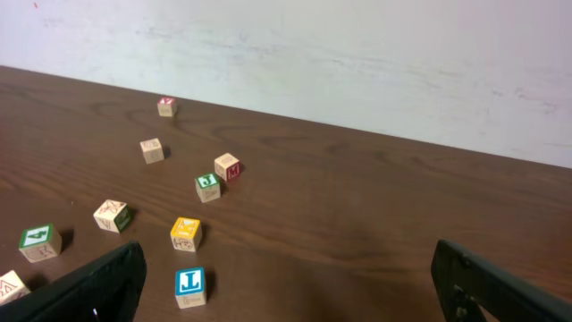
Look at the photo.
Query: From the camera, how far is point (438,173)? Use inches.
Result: Around 21.3 inches.
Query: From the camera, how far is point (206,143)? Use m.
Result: It's about 0.558 meters away.
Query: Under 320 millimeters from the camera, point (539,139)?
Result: Nope
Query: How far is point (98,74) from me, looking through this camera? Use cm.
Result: I'd estimate 70.4 centimeters.
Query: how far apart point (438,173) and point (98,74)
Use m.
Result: Around 0.795 meters.
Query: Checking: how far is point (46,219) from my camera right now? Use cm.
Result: 39.8 centimeters, roughly.
